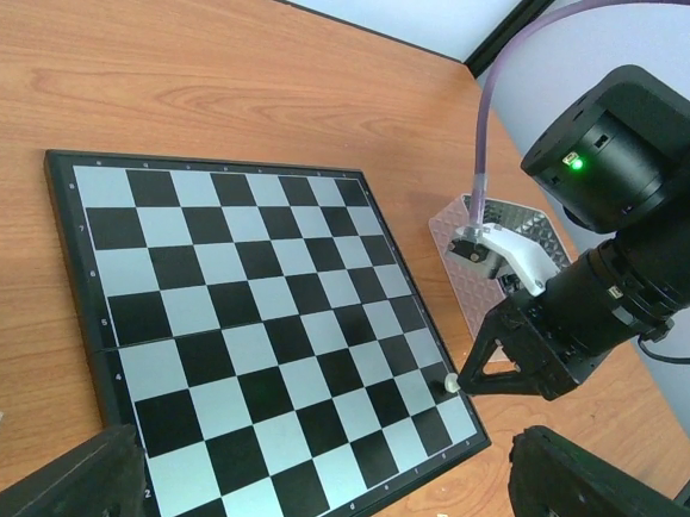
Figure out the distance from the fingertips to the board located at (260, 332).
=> roughly 0.226 meters
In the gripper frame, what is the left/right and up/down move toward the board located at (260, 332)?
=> left by 0.045 meters, down by 0.089 meters
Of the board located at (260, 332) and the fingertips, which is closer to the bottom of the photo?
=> the fingertips
